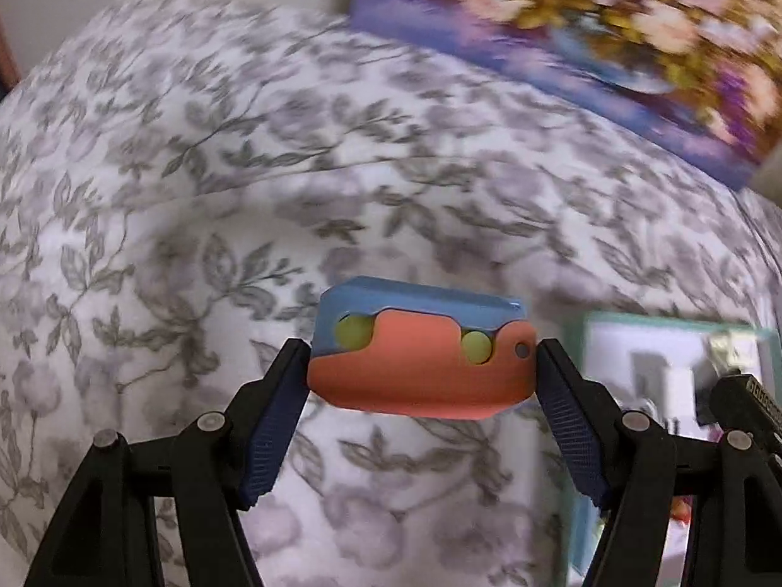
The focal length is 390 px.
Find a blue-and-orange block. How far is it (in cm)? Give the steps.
Pixel: (421, 354)
Opposite edges: (415, 416), (434, 287)
Apparent size = √((434 - 415)² + (416 - 287)²) = 130 px
True size ≈ 3.9 cm
Depth = focal length × true size / apparent size = 390 × 3.9 / 130 = 11.7 cm
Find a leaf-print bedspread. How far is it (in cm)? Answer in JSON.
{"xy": [200, 165], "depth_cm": 29.3}
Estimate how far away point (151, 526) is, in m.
0.050
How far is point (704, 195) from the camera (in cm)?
39.5
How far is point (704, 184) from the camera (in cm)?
40.5
